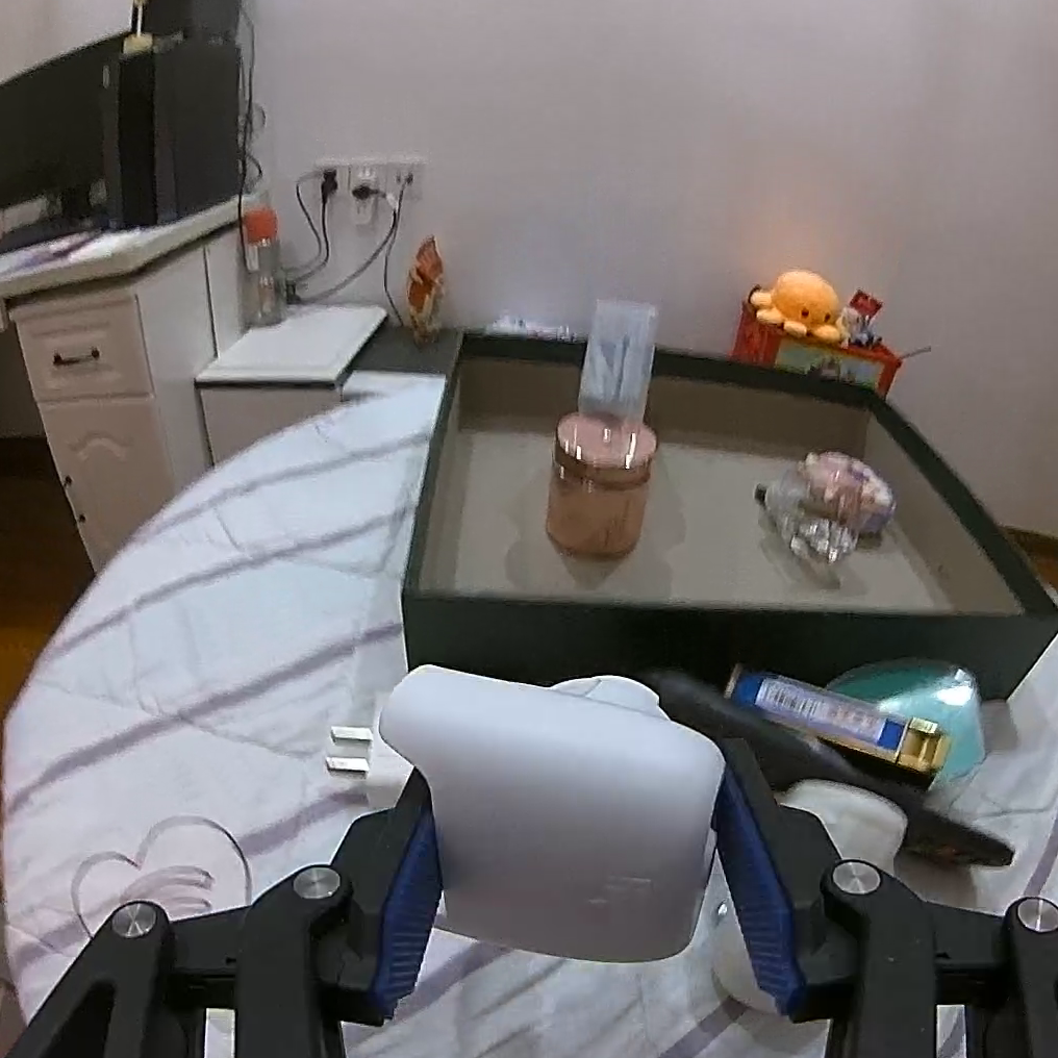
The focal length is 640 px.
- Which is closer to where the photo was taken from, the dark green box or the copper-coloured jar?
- the dark green box
